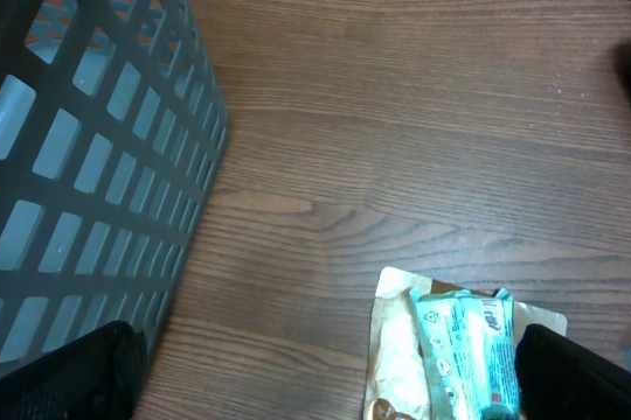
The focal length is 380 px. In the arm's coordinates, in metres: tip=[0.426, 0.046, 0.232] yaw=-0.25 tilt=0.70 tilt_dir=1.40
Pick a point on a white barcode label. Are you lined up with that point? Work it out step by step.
White barcode label: at (491, 305)
Where the gripper would land if lowered straight down: (336, 317)
Gap right in the picture: about 0.121 m
Gap up in the picture: about 0.011 m
Picture right, in the arm's axes = (cos(yaw), sin(yaw)) = (cos(-0.25), sin(-0.25)) = (0.969, -0.247)
Picture up, in the arm's axes = (-sin(yaw), cos(yaw)) = (0.247, 0.969)
Move = gap right * picture right + gap up * picture up = 0.121 * (0.969, -0.247) + 0.011 * (0.247, 0.969) = (0.120, -0.019) m
Target = tip + move = (0.426, 0.046) + (0.120, -0.019) = (0.546, 0.027) m
Length of the move = sqrt(0.120^2 + (-0.019)^2) = 0.121 m
Lined up (within 0.02 m)? 0.121 >= 0.02, so no
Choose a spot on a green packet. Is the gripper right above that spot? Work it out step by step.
Green packet: at (465, 326)
Where the gripper would land if lowered straight down: (336, 317)
Gap right in the picture: about 0.097 m
Gap up in the picture: about -0.005 m
Picture right, in the arm's axes = (cos(yaw), sin(yaw)) = (cos(-0.25), sin(-0.25)) = (0.969, -0.247)
Picture up, in the arm's axes = (-sin(yaw), cos(yaw)) = (0.247, 0.969)
Move = gap right * picture right + gap up * picture up = 0.097 * (0.969, -0.247) + (-0.005) * (0.247, 0.969) = (0.093, -0.029) m
Target = tip + move = (0.426, 0.046) + (0.093, -0.029) = (0.519, 0.017) m
Length of the move = sqrt(0.093^2 + (-0.029)^2) = 0.097 m
Lined up (within 0.02 m)? 0.097 >= 0.02, so no
